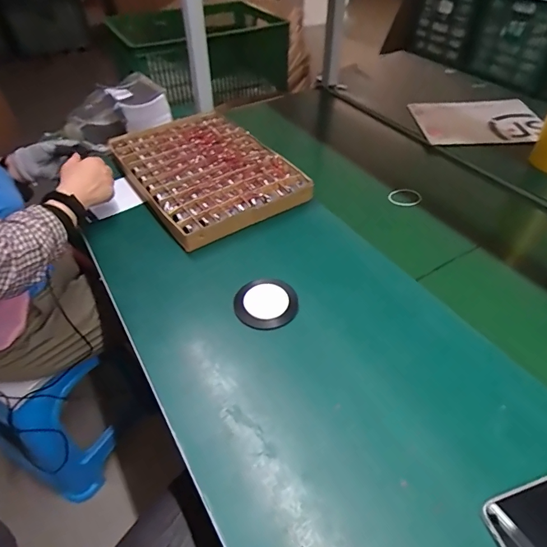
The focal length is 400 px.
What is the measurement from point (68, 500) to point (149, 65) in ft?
4.751

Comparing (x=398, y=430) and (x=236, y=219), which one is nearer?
(x=398, y=430)

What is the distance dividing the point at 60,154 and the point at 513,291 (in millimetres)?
901

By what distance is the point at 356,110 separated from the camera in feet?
4.198

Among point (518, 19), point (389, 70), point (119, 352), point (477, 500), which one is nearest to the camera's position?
point (477, 500)

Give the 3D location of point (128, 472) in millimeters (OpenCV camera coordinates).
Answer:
(-423, 582, 1155)

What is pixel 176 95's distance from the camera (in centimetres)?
164.6

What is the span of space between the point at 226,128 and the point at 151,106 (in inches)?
7.58

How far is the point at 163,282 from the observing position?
0.696 m

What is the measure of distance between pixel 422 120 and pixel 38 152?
0.955 meters

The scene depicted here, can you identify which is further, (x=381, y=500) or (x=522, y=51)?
(x=522, y=51)

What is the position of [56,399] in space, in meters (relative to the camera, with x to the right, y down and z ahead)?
(-0.477, 0.278, 0.871)

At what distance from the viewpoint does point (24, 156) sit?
81.3 centimetres

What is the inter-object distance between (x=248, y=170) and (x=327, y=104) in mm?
647

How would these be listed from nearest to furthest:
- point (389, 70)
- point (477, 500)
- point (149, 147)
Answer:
point (477, 500)
point (149, 147)
point (389, 70)

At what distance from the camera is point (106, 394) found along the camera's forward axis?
1076 millimetres

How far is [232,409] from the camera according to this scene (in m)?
0.510

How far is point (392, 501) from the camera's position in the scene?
17.12 inches

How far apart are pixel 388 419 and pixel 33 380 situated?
723 millimetres

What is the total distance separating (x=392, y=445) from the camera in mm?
477

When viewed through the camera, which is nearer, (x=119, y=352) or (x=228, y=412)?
(x=228, y=412)

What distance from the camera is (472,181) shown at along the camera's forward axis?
1019 millimetres

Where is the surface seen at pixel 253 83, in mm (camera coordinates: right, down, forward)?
(-88, -818, 1699)
